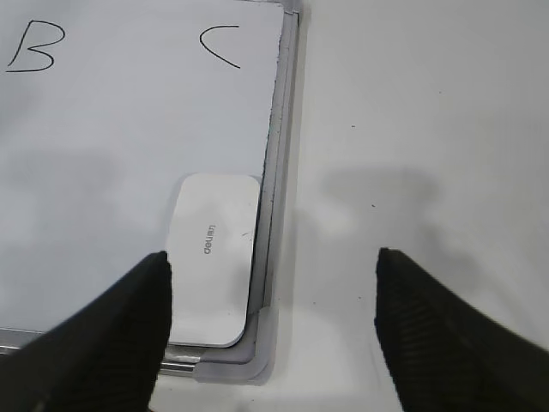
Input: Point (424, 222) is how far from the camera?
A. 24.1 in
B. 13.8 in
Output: B
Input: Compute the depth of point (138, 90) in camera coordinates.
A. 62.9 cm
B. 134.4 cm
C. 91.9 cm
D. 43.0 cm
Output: D
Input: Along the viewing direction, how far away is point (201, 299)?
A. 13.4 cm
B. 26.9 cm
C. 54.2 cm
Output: B
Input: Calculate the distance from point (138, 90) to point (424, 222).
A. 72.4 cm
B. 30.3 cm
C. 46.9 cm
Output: B
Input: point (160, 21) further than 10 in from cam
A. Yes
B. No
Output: A
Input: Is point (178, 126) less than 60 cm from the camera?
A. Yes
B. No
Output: A
